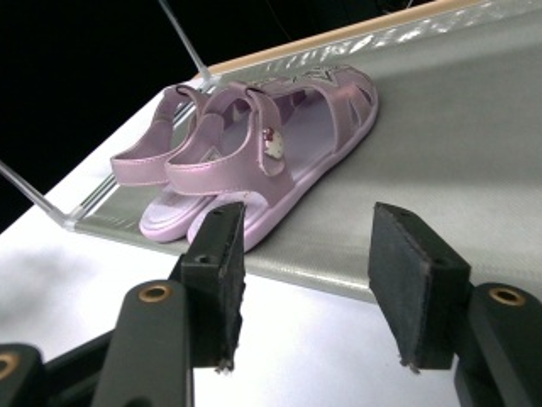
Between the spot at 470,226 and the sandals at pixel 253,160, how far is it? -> 10.3 centimetres
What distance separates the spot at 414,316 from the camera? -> 7.7 centimetres
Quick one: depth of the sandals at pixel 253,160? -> 18.5 centimetres
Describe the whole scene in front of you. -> A pair of pinkish-purple sandals rests side by side on a grey, sheet-like surface with a clear edge, next to a plain white area. Your two black gripper jaws are open in the foreground, and the background at the upper left is very dark.
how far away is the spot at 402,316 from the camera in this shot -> 8.3 centimetres
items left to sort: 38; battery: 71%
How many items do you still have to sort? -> There are 38 items left to sort.
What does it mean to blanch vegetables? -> Boiling them briefly, then cooling them quickly.
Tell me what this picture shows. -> A pair of shiny pinkish-purple sandals sits on a grey surface in front of your open black gripper.
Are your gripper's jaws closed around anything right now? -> No, the jaws are open with nothing between them.
